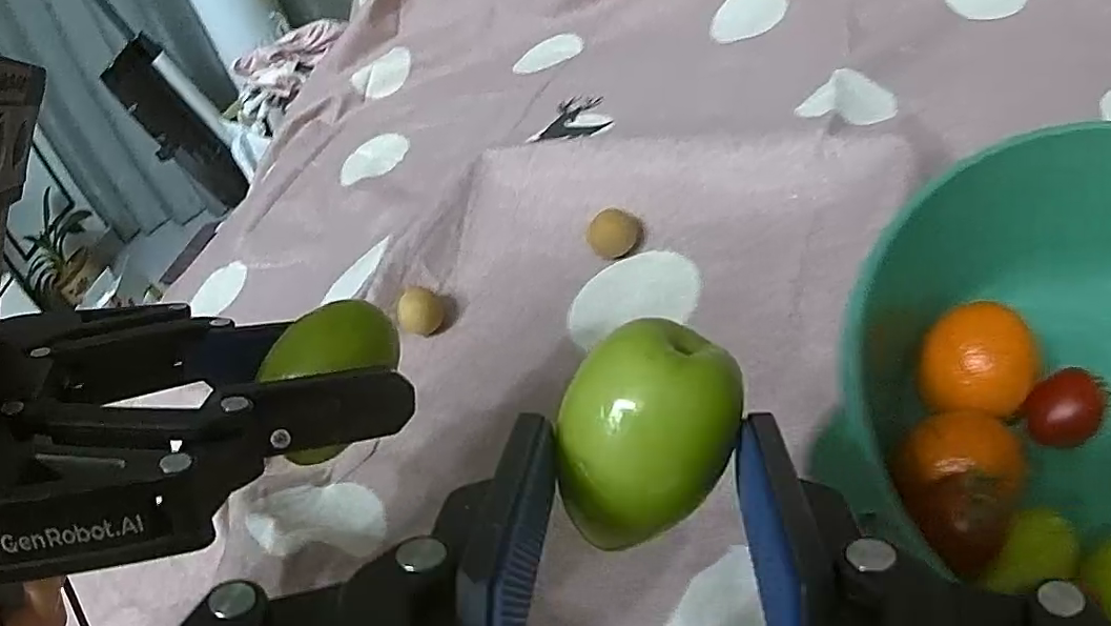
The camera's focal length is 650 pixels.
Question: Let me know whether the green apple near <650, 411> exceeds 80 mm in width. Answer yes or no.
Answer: No

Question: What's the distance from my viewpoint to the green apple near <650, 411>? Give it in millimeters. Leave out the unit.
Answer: 107

